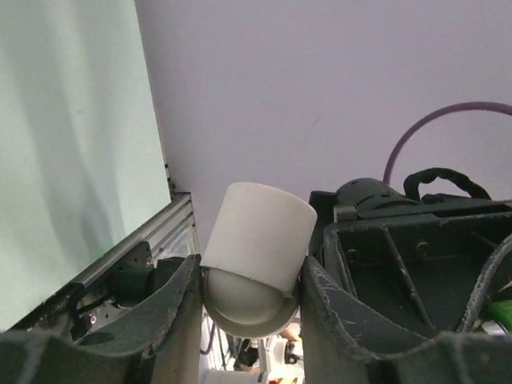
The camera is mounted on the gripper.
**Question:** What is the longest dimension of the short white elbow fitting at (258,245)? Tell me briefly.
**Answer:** About 0.052 m, I think.

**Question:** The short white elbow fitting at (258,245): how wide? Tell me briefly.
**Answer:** Around 0.032 m, I'd say.

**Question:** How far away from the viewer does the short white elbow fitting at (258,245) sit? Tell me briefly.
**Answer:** 0.124 m.

